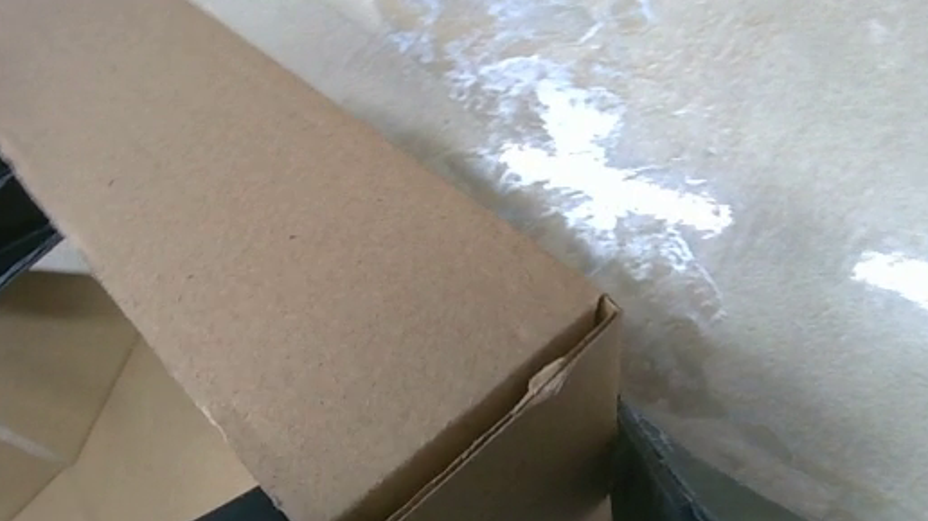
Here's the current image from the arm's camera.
Question: How far would the fingers have to move in a straight line to touch the box located at 312,324?
Answer: 6 cm.

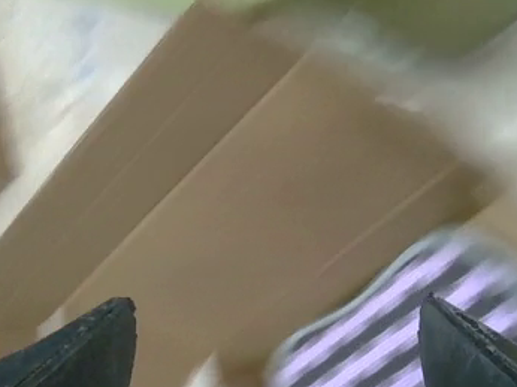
Question: How far would the fingers have to move in a straight line to touch the box located at 242,189?
Answer: 9 cm.

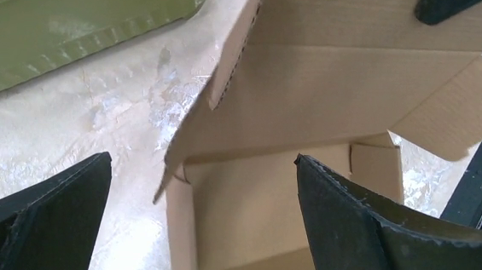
Question: How far would the fingers have to move in a straight line to touch the box located at 329,65?
Answer: 8 cm.

